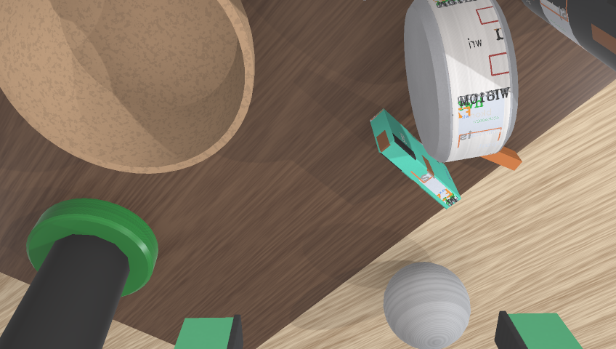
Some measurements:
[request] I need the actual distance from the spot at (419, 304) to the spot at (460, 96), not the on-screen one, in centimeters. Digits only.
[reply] 18.7
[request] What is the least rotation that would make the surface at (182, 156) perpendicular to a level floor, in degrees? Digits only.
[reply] 1
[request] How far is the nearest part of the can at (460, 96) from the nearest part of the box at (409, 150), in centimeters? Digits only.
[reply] 1.0
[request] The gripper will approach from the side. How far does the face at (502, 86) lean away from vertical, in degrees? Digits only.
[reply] 74
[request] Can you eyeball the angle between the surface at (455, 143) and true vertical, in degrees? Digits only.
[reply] 73
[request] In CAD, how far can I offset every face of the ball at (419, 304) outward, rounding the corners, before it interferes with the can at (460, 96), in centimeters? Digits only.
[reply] 12.2
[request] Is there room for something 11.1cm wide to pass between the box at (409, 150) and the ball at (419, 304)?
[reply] no
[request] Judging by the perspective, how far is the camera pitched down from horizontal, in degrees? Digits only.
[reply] 54
